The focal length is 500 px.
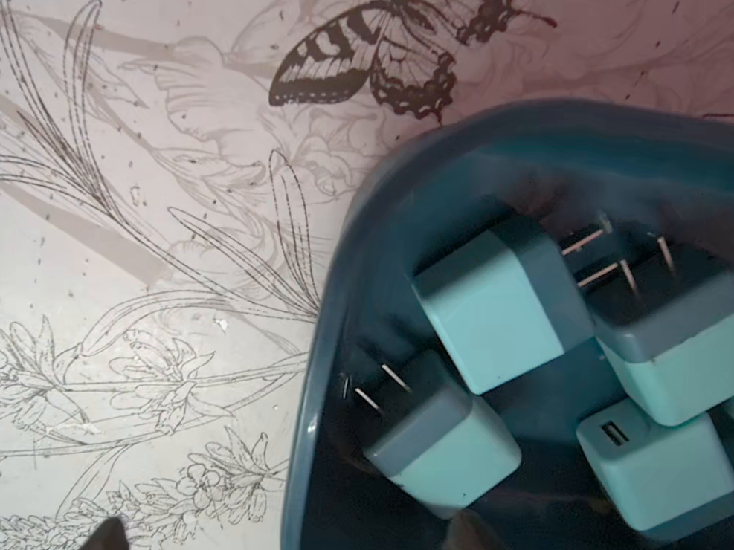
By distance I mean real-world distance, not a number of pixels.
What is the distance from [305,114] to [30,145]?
0.095 meters

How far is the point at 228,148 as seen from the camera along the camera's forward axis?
0.167 metres

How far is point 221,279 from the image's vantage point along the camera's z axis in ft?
0.597

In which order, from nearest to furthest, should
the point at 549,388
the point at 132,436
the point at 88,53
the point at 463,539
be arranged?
the point at 463,539 < the point at 88,53 < the point at 132,436 < the point at 549,388

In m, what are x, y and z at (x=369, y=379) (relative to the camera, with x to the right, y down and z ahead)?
(-0.001, 0.038, 0.200)

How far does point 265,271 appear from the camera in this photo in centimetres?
18.4

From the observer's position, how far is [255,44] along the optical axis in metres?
0.158

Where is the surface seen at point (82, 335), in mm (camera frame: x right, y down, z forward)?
(-111, 22, 181)

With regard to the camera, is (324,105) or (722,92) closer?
(324,105)

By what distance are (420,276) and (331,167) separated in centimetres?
4.7

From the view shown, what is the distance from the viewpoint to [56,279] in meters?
0.172

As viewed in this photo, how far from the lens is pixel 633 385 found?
0.652ft

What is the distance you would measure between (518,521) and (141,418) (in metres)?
0.165

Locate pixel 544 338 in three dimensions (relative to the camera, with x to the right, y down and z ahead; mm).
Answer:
(56, 19, 175)

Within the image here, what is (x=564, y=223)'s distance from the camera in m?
0.193

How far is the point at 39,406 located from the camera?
0.617 feet

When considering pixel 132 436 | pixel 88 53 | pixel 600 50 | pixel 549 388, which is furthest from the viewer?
pixel 549 388

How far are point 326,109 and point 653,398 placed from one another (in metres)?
0.148

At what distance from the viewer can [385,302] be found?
0.627 ft

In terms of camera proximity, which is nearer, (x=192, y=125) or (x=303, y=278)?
(x=192, y=125)

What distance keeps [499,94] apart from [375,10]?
0.162 ft

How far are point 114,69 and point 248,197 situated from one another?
59 mm

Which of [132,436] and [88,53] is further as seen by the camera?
[132,436]
